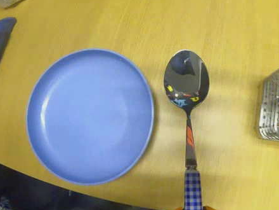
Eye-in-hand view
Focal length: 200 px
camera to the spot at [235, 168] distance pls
around 0.242 metres
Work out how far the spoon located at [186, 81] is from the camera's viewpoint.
around 0.172 metres
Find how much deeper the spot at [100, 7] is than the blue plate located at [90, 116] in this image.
around 0.049 metres
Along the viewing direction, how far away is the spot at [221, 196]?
around 0.238 metres
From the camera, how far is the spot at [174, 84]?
around 0.177 metres
